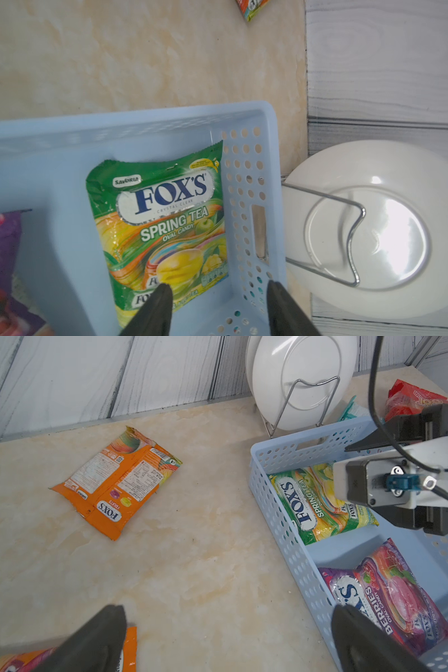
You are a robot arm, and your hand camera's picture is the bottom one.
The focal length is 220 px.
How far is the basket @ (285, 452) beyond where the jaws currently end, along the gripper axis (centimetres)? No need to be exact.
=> approx. 29 centimetres
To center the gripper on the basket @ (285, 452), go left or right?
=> right
